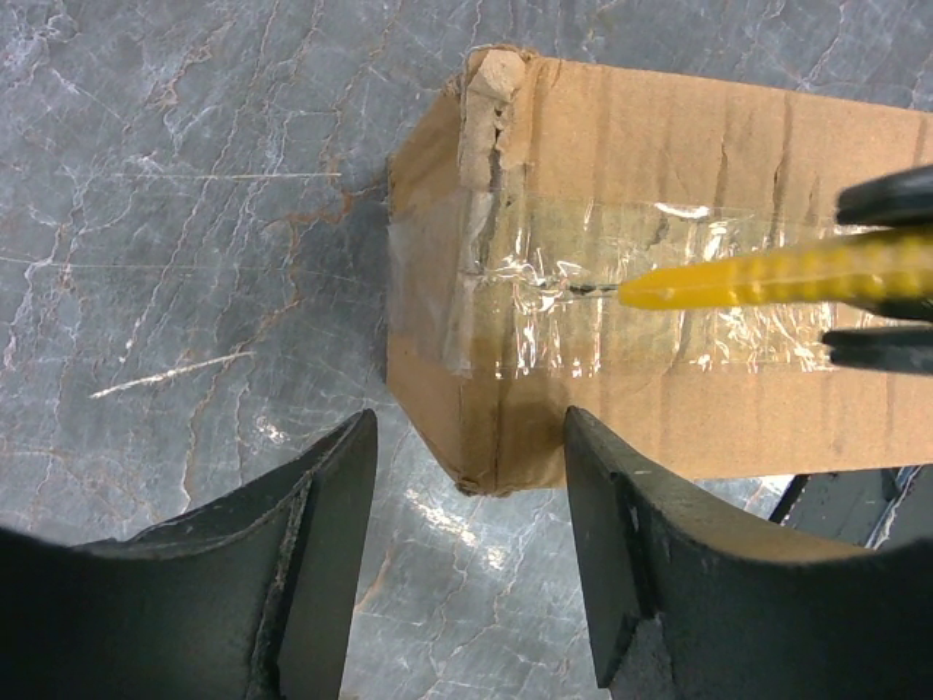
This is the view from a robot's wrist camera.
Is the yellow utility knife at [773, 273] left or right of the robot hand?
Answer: Confirmed: right.
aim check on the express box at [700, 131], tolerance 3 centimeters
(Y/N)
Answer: N
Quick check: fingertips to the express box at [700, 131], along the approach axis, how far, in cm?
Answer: The express box at [700, 131]: 6 centimeters.
